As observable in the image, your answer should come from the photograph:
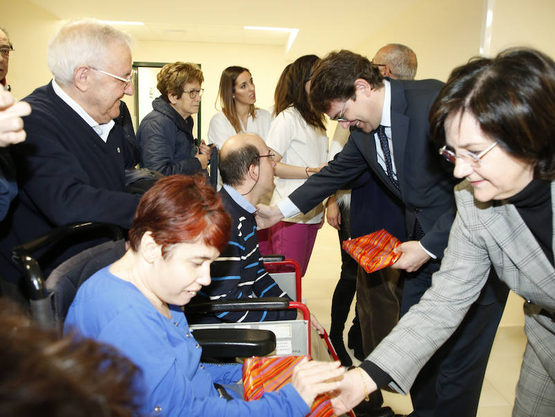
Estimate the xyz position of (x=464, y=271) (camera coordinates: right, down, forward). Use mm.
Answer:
(567, 190, 1222)

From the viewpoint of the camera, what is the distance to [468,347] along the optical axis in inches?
63.9

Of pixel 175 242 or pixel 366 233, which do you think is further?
pixel 366 233

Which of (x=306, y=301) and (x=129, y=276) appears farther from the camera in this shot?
(x=306, y=301)

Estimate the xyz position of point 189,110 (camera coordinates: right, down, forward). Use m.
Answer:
(-0.59, -0.65, 2.74)

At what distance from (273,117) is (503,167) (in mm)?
2111

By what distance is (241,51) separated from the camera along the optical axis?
8.83 metres

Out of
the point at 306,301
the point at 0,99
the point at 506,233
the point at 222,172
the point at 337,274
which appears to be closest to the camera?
the point at 0,99

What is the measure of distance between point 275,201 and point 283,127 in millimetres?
482

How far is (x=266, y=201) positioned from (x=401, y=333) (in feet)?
6.75

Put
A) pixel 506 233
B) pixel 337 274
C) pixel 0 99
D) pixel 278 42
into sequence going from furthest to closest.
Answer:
pixel 278 42
pixel 337 274
pixel 506 233
pixel 0 99

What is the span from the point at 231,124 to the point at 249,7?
349 cm

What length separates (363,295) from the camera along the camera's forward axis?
2245 millimetres

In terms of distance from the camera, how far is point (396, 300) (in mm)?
2145

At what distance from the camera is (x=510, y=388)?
2238 mm

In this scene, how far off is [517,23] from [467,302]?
2663 millimetres

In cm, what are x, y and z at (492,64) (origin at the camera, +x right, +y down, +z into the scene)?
(52, -35, 98)

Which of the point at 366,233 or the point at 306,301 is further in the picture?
the point at 306,301

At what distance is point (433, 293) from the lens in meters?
1.25

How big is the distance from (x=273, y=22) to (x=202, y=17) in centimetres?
114

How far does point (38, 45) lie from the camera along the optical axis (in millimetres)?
6095

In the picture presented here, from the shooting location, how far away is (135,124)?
333 inches

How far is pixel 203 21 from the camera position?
22.3ft
